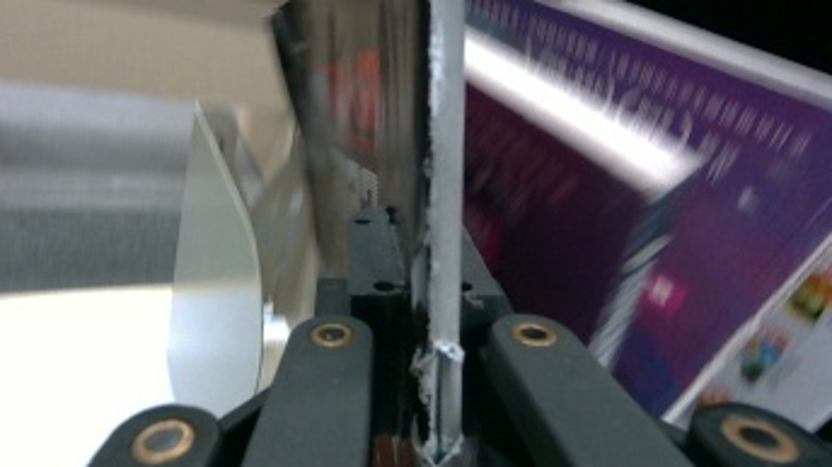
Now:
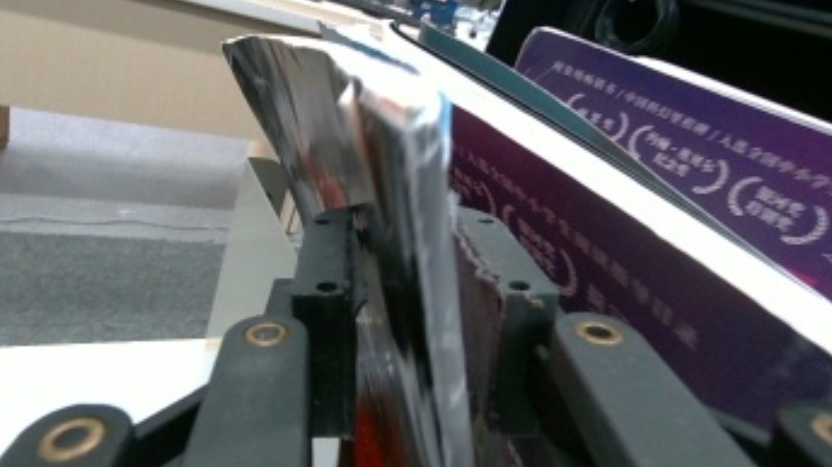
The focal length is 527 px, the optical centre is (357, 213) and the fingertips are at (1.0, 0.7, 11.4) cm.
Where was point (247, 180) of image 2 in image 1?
[198, 135]
